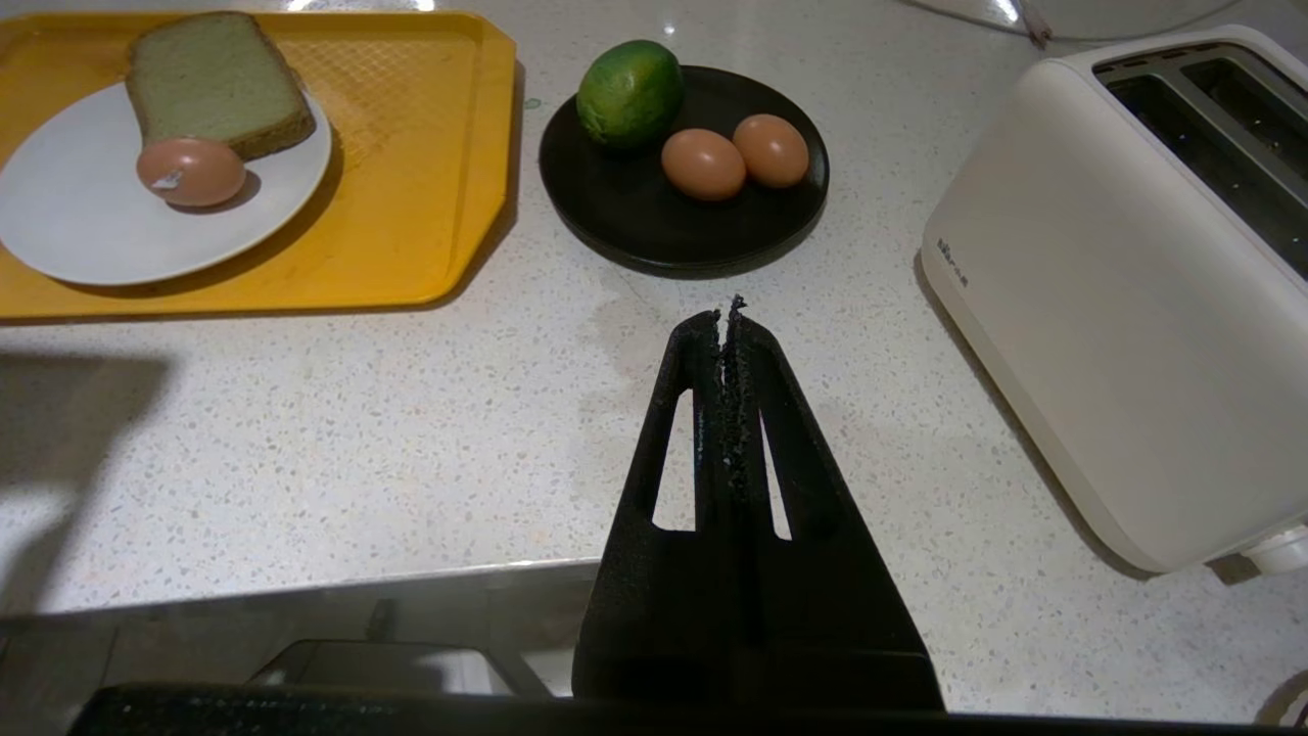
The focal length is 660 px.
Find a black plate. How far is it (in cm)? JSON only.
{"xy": [674, 236], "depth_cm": 43.8}
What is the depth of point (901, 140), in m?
0.508
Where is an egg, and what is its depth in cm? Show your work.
Location: (701, 156)
Endpoints: (662, 165), (744, 165)
Span in pixels = 744 - 662 = 82 px
True span ≈ 5.4 cm
Depth = focal length · true span / span in pixels = 660 · 5.4 / 82 = 43.5 cm
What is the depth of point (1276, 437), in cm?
24.4
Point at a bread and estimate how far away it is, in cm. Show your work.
Location: (211, 78)
Endpoints: (137, 115), (287, 65)
Span in pixels = √((287 - 137)² + (115 - 65)²) = 158 px
True span ≈ 10.2 cm
Depth = focal length · true span / span in pixels = 660 · 10.2 / 158 = 42.6 cm
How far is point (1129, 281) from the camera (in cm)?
28.4
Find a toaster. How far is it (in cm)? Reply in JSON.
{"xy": [1115, 238], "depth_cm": 28.6}
